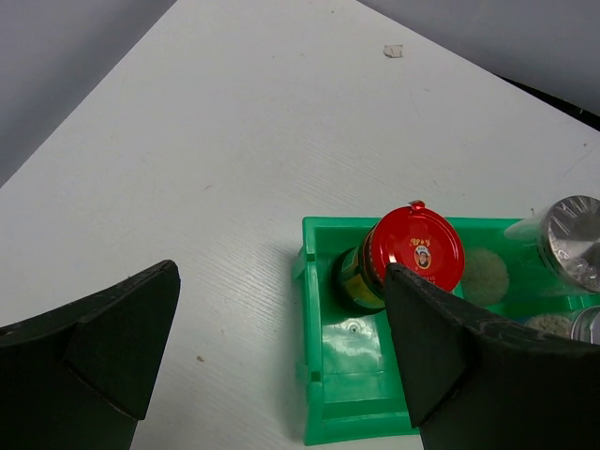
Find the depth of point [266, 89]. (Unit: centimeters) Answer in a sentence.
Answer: The depth of point [266, 89] is 43.3 cm.
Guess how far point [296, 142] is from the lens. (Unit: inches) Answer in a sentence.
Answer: Point [296, 142] has a depth from the camera of 16.4 in.
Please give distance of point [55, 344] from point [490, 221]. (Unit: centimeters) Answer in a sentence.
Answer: The estimated distance from point [490, 221] to point [55, 344] is 34.2 cm.
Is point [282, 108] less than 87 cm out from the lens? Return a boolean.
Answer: True
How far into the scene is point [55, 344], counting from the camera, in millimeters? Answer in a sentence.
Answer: Point [55, 344] is at a depth of 72 mm.
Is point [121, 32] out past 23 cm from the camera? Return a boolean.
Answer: True
